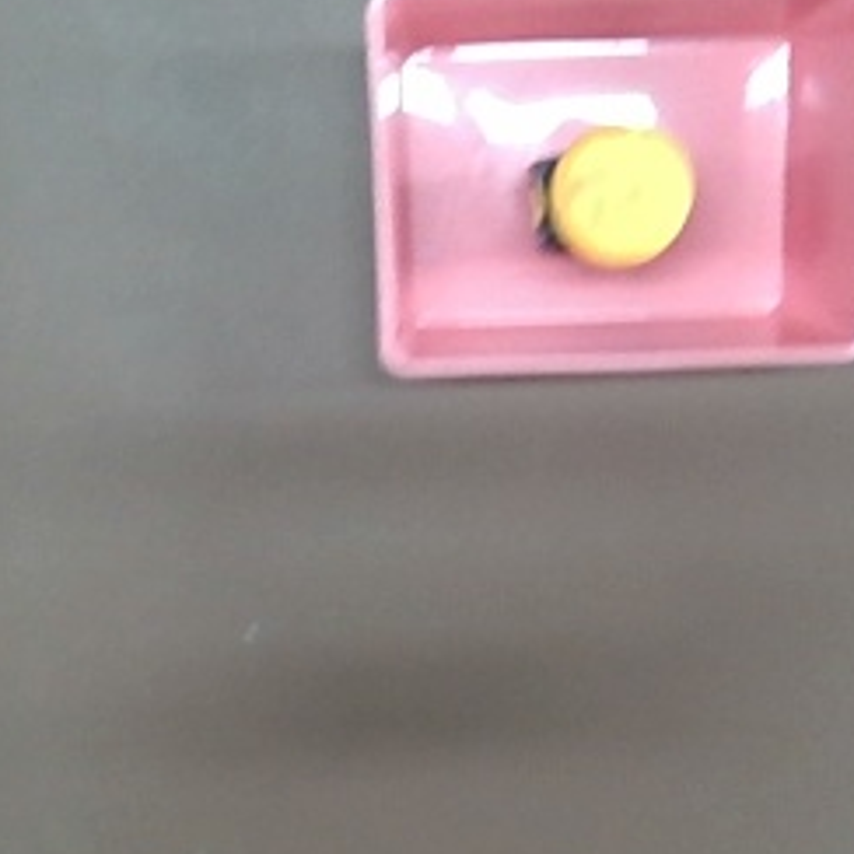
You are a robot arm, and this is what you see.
In a per-half count of items, which half's total, right or left, does the pink bin at 757,61 add to? right
Which way should the camera pan to bring the pink bin at 757,61 to the middle of the frame: right or left? right
